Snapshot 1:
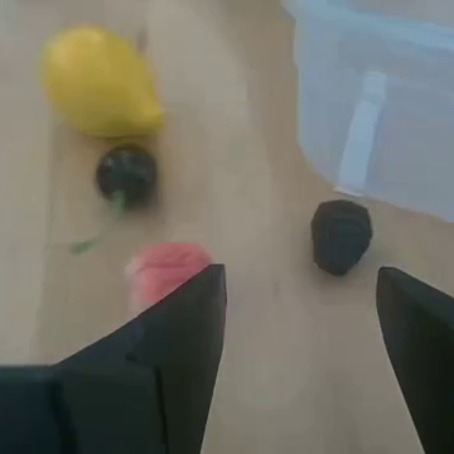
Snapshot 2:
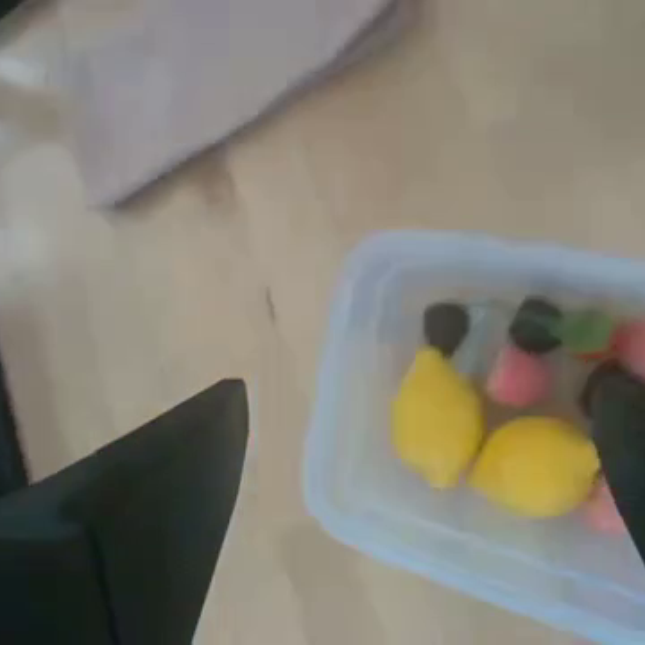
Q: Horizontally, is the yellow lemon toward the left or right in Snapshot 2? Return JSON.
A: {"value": "right"}
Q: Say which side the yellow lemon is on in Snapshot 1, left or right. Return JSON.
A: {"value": "left"}
